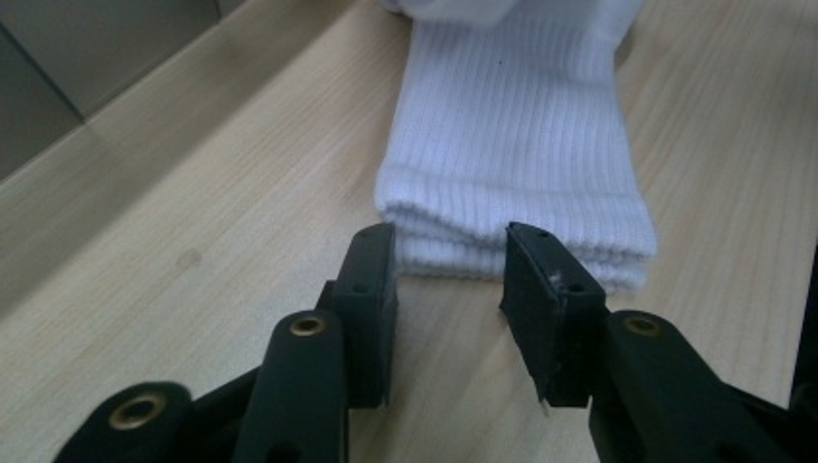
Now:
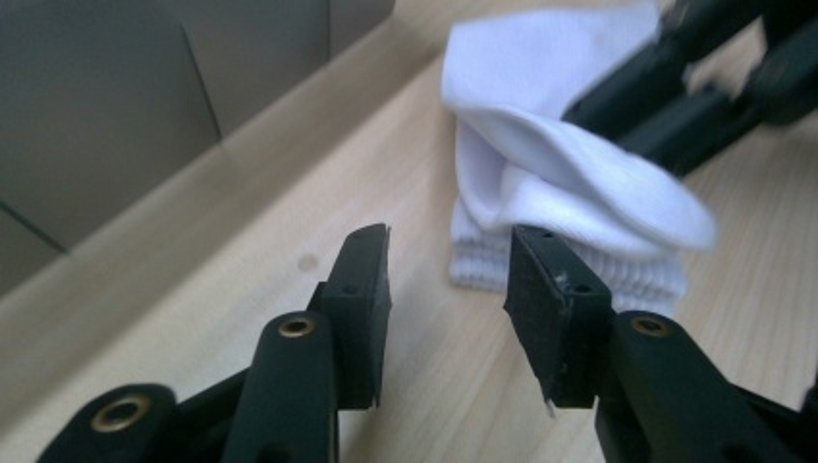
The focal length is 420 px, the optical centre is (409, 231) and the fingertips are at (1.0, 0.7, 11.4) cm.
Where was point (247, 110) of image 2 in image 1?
[114, 81]
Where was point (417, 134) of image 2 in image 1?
[329, 93]
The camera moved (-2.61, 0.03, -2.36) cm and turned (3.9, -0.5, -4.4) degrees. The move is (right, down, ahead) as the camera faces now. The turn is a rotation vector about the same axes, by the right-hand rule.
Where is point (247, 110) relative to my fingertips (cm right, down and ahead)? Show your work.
Match in image 1: (114, 81)
Lens distortion: small
With the camera's turn undone = (114, 81) rotated by (-3.9, 0.5, 4.4) degrees = (137, 92)
Disparity in x = 137 - 247 = -110 px
Pixels from centre = 137 - 409 = -272 px
Depth = (focal length * move right - pixels from centre * move ahead) / disparity = (420 * (-2.61) - (-272) * (-2.36)) / (-110) = (-1096.2 - 641.92) / (-110) = -1738.12 / (-110) = 15.8 cm
Right of the camera = (x - centre x) * depth / focal length = (247 - 409) * 15.8 / 420 = -6.1 cm
Down from the camera = (y - centre y) * depth / focal length = (110 - 231) * 15.8 / 420 = -4.6 cm
From the fingertips = (right, down, depth) - fingertips = (-6.1, -4.6, 15.8) - (1.0, 0.7, 11.4) = (-7.1, -5.3, 4.4) cm
Is that point where the fingertips would close? no
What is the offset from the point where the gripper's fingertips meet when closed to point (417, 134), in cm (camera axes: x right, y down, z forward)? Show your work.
Match in image 1: (329, 93)
Lens distortion: small
With the camera's turn undone = (329, 93) rotated by (-3.9, 0.5, 4.4) degrees = (344, 119)
Disparity in x = 344 - 417 = -73 px
Pixels from centre = 344 - 409 = -65 px
Depth = (focal length * move right - pixels from centre * move ahead) / disparity = (420 * (-2.61) - (-65) * (-2.36)) / (-73) = (-1096.2 - 153.4) / (-73) = -1249.6 / (-73) = 17.1 cm
Right of the camera = (x - centre x) * depth / focal length = (417 - 409) * 17.1 / 420 = 0.3 cm
Down from the camera = (y - centre y) * depth / focal length = (134 - 231) * 17.1 / 420 = -3.9 cm
From the fingertips = (right, down, depth) - fingertips = (0.3, -3.9, 17.1) - (1.0, 0.7, 11.4) = (-0.7, -4.6, 5.7) cm
Is that point where the fingertips would close? no
